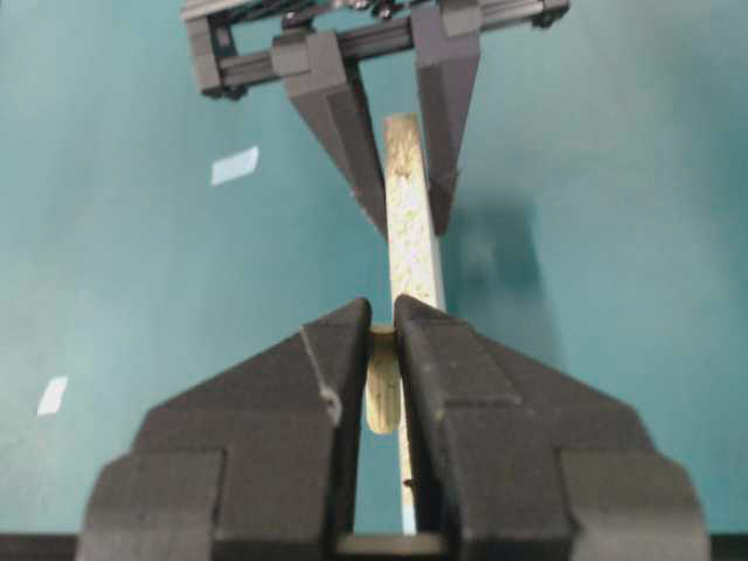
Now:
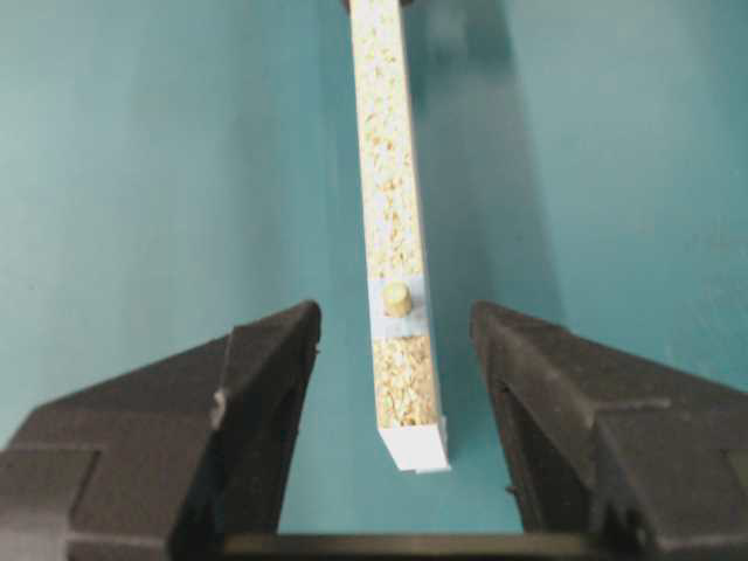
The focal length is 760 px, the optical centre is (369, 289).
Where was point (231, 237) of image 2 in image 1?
hidden
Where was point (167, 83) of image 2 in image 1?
[225, 308]
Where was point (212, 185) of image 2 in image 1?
hidden
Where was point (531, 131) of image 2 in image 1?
[560, 349]
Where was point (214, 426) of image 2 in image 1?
on the gripper
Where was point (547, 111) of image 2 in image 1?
[575, 330]
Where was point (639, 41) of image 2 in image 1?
[659, 262]
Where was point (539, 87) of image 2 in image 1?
[566, 306]
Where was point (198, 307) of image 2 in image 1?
hidden
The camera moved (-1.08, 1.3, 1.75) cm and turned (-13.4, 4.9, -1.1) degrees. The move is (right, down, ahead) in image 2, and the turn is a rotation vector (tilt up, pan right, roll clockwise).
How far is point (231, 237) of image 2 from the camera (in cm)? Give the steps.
Match in image 1: hidden, so can't triangulate
Depth ~ 27.9 cm
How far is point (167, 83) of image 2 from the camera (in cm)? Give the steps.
Match in image 1: (225, 308)
Lens distortion: small
Without the rotation = (225, 308) rotated by (13.4, -4.9, 1.1) degrees = (153, 123)
Shift in y = 123 - 83 = 40 px
Pixels from centre = 123 - 289 = -166 px
Depth = (focal length * move down - pixels from centre * move ahead) / shift = (760 * 1.3 - (-166) * 1.75) / 40 = (988 - (-290.5)) / 40 = 1278.5 / 40 = 32.0 cm
